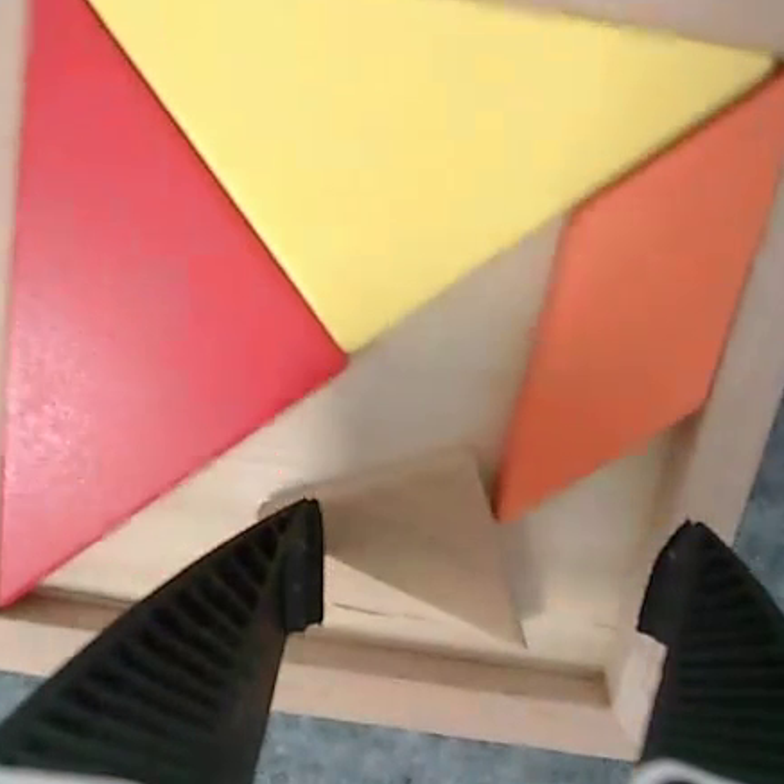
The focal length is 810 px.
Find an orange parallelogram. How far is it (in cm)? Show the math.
Position in the image: (648, 291)
Edges: (554, 260), (733, 319)
Size in the image = √((733 − 554)² + (319 − 260)²) = 188 px
Real size ≈ 2.8 cm
Distance = focal length × real size ÷ size in the image = 810 × 2.8 ÷ 188 = 12.1 cm
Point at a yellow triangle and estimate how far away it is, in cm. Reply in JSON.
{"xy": [397, 130], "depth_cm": 11.3}
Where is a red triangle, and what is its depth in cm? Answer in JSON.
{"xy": [130, 311], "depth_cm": 12.0}
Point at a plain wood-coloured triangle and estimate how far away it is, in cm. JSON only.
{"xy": [424, 542], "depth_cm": 13.5}
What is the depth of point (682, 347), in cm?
12.1
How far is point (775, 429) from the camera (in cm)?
13.1
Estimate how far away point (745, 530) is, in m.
0.135
